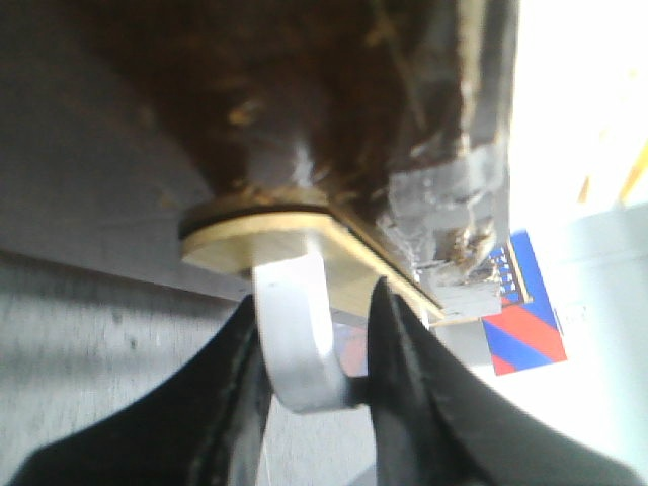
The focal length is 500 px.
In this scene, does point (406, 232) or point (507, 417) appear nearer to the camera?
point (507, 417)

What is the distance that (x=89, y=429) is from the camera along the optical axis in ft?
0.219

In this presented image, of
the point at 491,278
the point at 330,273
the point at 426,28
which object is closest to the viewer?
the point at 426,28

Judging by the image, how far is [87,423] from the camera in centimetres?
23.0

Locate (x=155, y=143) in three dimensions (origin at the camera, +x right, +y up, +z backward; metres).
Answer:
(-0.022, 0.010, -0.063)

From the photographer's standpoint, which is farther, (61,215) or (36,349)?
(36,349)

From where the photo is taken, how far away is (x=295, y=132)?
6.5 centimetres

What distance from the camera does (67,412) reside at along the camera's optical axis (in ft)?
0.725

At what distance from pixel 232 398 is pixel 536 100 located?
68 mm

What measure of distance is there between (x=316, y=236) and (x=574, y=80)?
5.1cm

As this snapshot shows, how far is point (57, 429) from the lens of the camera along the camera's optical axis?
0.214 metres

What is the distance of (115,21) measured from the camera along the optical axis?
44mm

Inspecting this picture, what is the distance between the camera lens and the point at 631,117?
0.347ft

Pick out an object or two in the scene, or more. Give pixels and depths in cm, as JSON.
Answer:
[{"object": "drawer", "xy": [334, 101], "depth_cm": 6.0}]

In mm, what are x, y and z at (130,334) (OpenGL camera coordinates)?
(-105, -62, -270)

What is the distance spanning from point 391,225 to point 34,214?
68 millimetres

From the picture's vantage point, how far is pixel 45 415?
0.211 m
